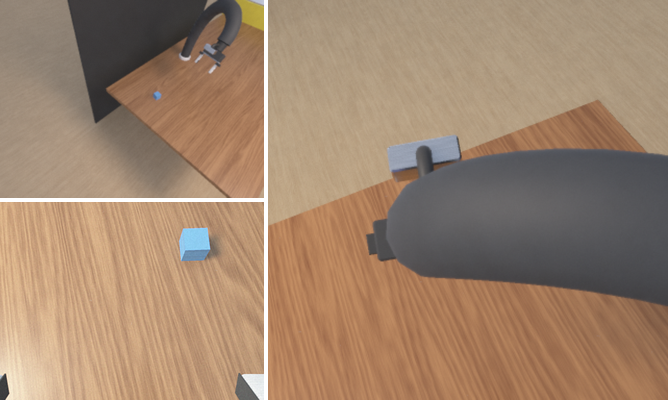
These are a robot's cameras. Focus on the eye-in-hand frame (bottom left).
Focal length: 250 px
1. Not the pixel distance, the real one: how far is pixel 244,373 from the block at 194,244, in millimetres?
188 millimetres
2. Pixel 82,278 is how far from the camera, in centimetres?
38.1 centimetres
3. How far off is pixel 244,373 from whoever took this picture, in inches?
13.3 inches
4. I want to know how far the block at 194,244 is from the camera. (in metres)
0.356 metres
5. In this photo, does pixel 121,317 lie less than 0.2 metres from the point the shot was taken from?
No
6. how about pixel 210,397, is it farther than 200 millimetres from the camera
Yes
